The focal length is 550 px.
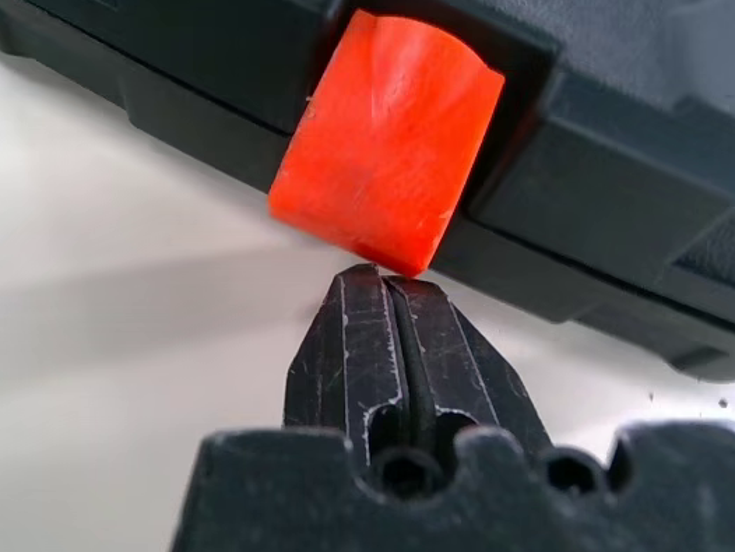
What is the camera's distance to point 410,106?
3.11 inches

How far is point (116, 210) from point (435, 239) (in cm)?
7.5

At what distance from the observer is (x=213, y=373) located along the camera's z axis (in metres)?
0.108

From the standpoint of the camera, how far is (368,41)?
80 mm

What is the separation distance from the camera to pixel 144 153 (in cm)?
12.7

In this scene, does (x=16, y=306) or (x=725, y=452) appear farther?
(x=16, y=306)

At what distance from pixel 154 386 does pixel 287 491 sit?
0.069 meters

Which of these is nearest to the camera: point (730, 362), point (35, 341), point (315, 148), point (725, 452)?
point (725, 452)

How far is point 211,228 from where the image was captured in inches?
4.84

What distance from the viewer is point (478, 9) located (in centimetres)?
8.3

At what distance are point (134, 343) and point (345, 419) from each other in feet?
0.211

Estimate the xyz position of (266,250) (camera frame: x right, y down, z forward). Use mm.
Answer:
(-23, -6, 124)

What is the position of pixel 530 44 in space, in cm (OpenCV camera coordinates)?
(2.5, -3.5, 8.4)

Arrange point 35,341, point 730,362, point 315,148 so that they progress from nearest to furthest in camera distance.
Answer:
1. point 315,148
2. point 35,341
3. point 730,362

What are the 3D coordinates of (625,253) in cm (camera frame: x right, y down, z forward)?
(4.7, -0.4, 10.3)

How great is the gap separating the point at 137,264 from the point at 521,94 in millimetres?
82

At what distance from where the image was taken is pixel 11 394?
9.7cm

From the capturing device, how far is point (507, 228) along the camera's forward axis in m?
0.104

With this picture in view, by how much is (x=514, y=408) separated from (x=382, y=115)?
44 millimetres

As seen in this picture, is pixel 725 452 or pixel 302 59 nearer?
pixel 725 452

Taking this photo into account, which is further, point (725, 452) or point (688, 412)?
point (688, 412)

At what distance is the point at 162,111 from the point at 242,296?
0.043m

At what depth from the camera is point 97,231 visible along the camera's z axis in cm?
11.5
